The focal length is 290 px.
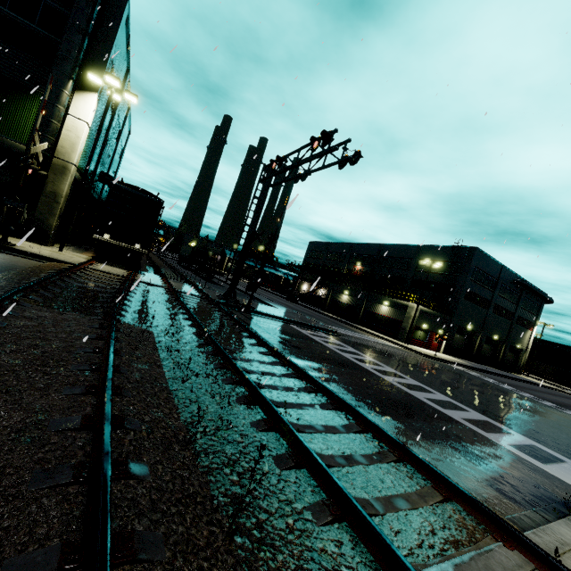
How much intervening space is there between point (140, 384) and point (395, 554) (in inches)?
159

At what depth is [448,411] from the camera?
9.89m

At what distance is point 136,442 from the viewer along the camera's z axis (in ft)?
10.6

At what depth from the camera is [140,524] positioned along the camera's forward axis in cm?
230

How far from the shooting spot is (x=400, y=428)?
22.4 ft

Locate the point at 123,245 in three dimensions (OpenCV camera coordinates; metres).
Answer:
(-9.71, -2.38, 17.12)

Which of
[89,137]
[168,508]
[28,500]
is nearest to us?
[28,500]

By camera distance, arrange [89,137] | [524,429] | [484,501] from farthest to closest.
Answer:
[89,137], [524,429], [484,501]

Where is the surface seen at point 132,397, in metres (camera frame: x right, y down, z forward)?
(-2.22, 1.62, 4.14)

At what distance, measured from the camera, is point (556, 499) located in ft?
18.9

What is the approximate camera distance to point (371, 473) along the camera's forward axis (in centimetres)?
415

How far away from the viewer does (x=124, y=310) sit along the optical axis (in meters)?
8.76

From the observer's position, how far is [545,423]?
13.7 m

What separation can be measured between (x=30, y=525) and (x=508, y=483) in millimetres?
7697

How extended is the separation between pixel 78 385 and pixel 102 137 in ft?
83.5

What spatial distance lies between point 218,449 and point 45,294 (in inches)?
286

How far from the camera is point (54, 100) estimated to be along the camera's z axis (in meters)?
14.5

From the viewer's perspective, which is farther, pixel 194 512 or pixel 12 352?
pixel 12 352

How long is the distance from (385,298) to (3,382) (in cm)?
3849

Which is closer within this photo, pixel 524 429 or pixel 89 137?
pixel 524 429

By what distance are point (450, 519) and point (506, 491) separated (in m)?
2.84

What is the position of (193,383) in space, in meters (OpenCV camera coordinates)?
(-1.73, 1.83, 5.35)

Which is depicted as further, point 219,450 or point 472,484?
point 472,484
